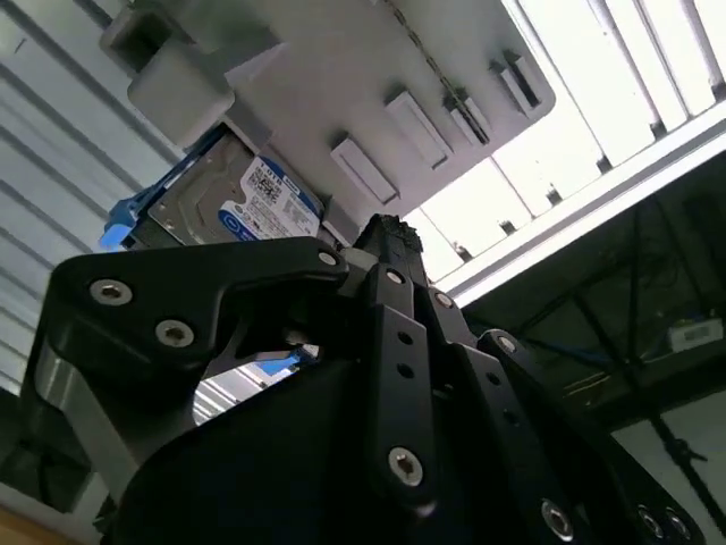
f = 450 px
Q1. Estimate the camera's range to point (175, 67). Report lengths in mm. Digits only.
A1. 160

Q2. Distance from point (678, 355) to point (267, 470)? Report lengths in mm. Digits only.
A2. 1801

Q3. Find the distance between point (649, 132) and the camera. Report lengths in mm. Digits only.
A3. 310

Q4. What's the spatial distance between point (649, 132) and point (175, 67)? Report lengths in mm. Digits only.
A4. 307

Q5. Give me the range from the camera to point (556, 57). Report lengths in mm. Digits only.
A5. 286

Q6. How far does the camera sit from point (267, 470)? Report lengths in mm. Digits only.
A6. 62

